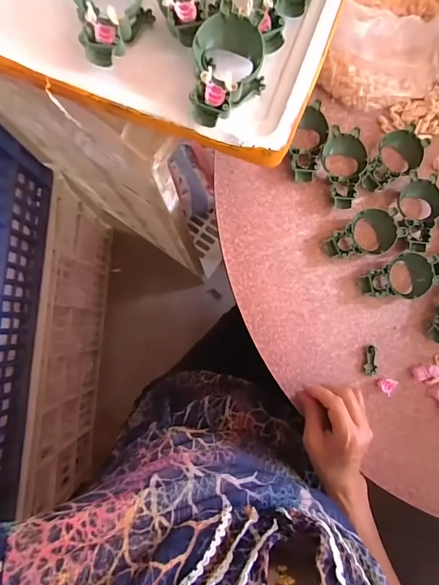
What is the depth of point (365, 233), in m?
0.44
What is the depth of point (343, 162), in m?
0.45
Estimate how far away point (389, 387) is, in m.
0.44
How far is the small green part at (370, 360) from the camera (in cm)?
44.8
